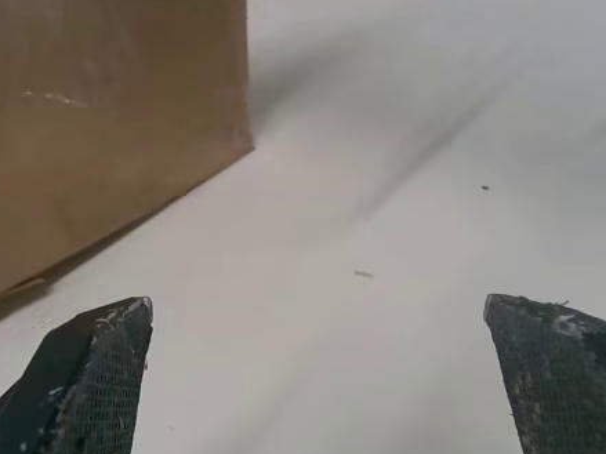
Q: How far off is point (20, 112) from whoever took this picture? Measure in millimetres. Roughly is fine. Reply in plain English.
A: The estimated depth of point (20, 112) from the camera is 202 mm.
Q: How far does point (218, 53) lie from the point of view of this shot? Measure in millimetres. Roughly is fine. Reply in plain English.
A: Point (218, 53) is at a depth of 271 mm.
Q: In this picture, how far from the camera is point (26, 231)? Measure in millimetres. Roughly is fine. Reply in plain English.
A: The distance between the lens and point (26, 231) is 221 mm.
Q: camera to point (64, 233) distance pls
Measure in millimetres. Roughly is fine. Reply in plain English.
A: Point (64, 233) sits 236 mm from the camera.
Q: i need the depth for point (533, 75)
Measure in millimetres. Roughly is fine. Reply in plain English.
A: Along the camera's viewing axis, point (533, 75) is 381 mm out.
Q: is point (605, 440) behind point (62, 93) depth-wise
A: No.
